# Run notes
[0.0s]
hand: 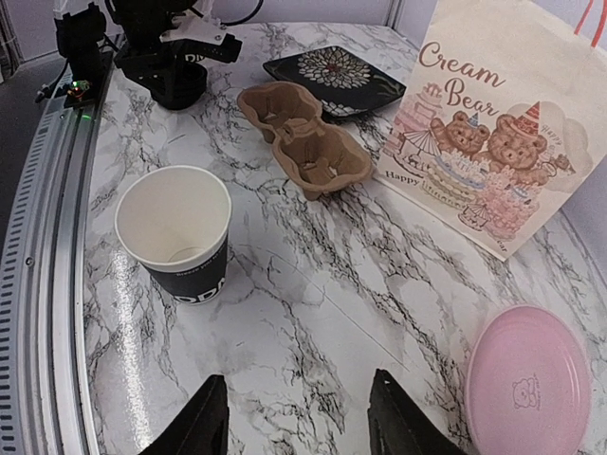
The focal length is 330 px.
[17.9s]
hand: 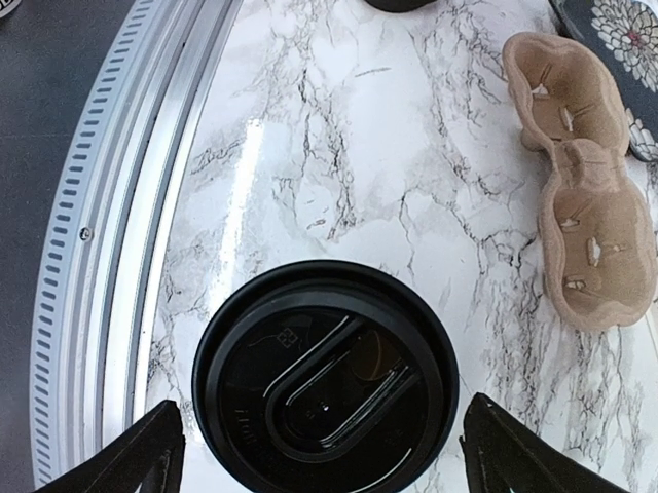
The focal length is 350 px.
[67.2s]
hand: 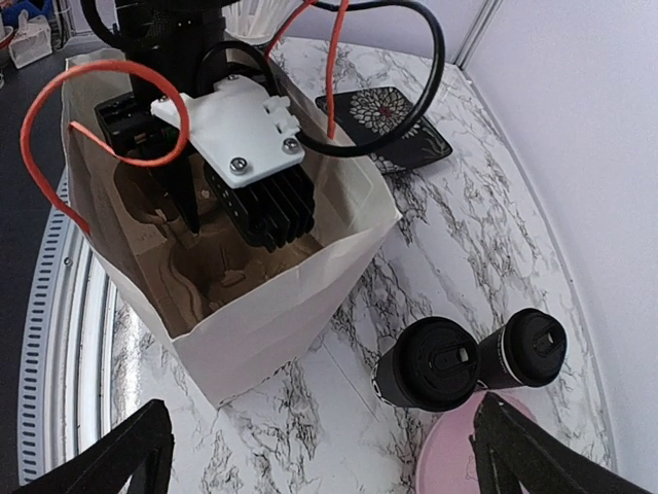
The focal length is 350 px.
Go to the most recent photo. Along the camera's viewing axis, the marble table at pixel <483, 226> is 0.54 m out.
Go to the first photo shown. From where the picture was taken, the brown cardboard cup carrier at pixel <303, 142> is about 0.39 m away.
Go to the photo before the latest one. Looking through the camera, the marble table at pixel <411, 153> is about 0.23 m away.
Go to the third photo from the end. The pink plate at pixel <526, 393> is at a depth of 0.26 m.
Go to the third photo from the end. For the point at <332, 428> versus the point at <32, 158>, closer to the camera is the point at <332, 428>.
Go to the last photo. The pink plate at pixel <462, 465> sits 0.35 m from the camera.
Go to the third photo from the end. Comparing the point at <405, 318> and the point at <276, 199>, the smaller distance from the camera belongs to the point at <405, 318>.
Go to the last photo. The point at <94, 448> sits 0.06 m from the camera.
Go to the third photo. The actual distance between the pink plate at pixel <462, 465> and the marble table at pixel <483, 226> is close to 0.37 m.
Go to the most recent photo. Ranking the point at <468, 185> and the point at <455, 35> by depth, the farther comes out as the point at <455, 35>.
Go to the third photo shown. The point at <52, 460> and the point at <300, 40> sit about 0.87 m from each other.
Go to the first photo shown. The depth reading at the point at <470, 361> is 0.26 m.
